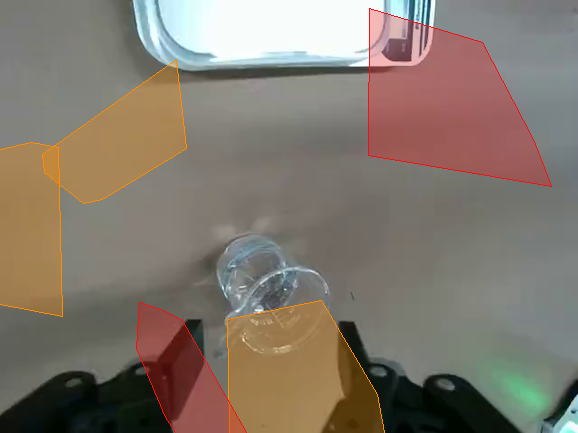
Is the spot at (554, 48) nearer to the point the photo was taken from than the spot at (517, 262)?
Yes
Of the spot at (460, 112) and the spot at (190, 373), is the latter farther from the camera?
No
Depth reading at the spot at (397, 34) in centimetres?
24.4 centimetres
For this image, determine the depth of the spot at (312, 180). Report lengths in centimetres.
27.2 centimetres
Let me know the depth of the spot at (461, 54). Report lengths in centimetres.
29.8 centimetres
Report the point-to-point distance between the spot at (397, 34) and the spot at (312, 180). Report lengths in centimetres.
11.9 centimetres
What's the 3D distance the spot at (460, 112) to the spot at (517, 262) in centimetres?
21.5 centimetres
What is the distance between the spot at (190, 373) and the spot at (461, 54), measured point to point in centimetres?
31.9 centimetres
